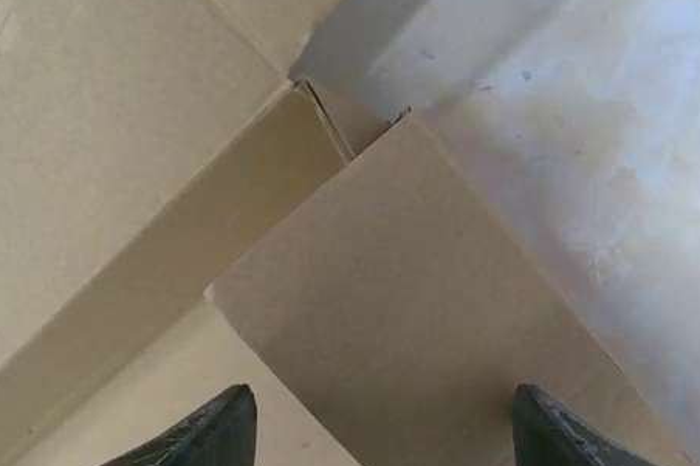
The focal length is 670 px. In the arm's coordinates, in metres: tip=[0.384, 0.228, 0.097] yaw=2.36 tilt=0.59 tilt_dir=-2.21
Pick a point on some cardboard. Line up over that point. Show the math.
Cardboard: at (389, 301)
Where the gripper would land: (383, 398)
Offset right in the picture ~ 0.002 m
Offset up in the picture ~ 0.024 m
Picture right, in the arm's axes = (cos(yaw), sin(yaw)) = (cos(2.36), sin(2.36)) = (-0.710, 0.704)
Picture up, in the arm's axes = (-sin(yaw), cos(yaw)) = (-0.704, -0.710)
Move = offset right * picture right + offset up * picture up = 0.002 * (-0.710, 0.704) + 0.024 * (-0.704, -0.710) = (-0.018, -0.016) m
Goal = tip + move = (0.384, 0.228) + (-0.018, -0.016) = (0.366, 0.212) m
Length of the move = sqrt((-0.018)**2 + (-0.016)**2) = 0.024 m
Lined up before moving (within 0.02 m)? 0.024 >= 0.02, so no
